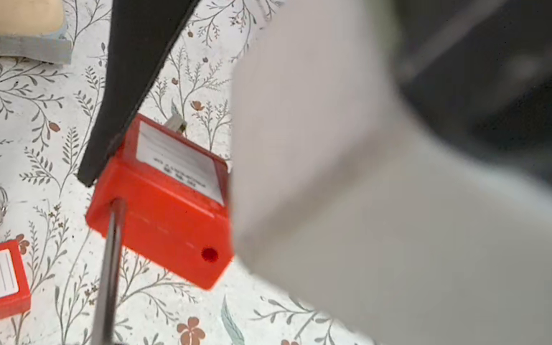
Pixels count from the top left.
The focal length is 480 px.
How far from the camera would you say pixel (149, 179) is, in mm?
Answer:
around 122mm
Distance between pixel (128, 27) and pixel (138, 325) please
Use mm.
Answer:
around 241mm
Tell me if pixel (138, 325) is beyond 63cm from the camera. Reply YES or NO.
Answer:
NO
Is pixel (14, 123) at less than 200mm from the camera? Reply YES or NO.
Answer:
NO
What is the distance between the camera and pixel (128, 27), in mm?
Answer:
around 106mm
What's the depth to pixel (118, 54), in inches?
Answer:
around 4.3in
